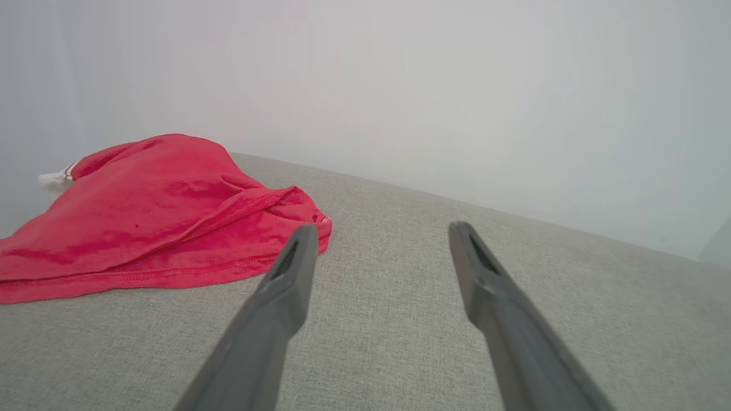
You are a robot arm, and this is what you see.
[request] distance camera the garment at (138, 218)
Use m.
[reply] approximately 0.289 metres
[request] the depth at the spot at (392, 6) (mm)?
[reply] approximately 519 millimetres
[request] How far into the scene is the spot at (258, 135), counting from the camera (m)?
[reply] approximately 0.656 metres
